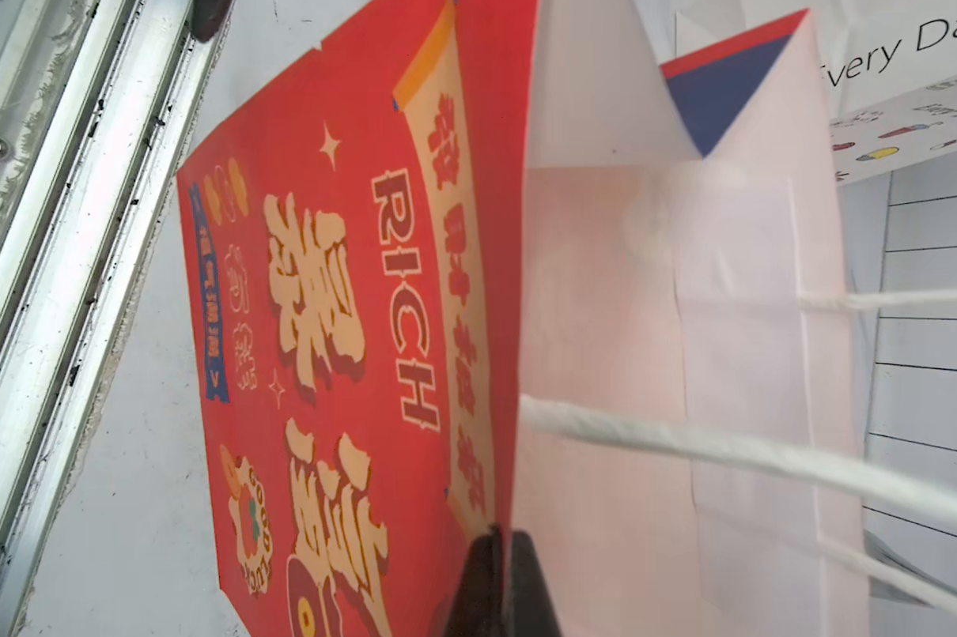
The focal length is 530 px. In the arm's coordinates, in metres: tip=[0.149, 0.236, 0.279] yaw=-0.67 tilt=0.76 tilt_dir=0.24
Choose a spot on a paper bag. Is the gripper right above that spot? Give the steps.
Paper bag: at (468, 228)
Going straight down, the gripper lands at: (280, 392)
Error right in the picture ≈ -0.013 m (measured in the arm's xy plane; from this camera angle, the point appears right of the landing spot)
Error up in the picture ≈ 0.055 m
Picture right, in the arm's axes = (cos(yaw), sin(yaw)) = (cos(-0.67), sin(-0.67)) = (0.784, -0.621)
Picture up, in the arm's axes = (-sin(yaw), cos(yaw)) = (0.621, 0.784)
Move = error right · picture right + error up · picture up = -0.013 · (0.784, -0.621) + 0.055 · (0.621, 0.784) = (0.024, 0.051) m
Goal = tip + move = (0.149, 0.236) + (0.024, 0.051) = (0.173, 0.287) m
Length of the move = √(0.024² + 0.051²) = 0.056 m
Lined up (within 0.02 m)? 0.056 ≥ 0.02, so no
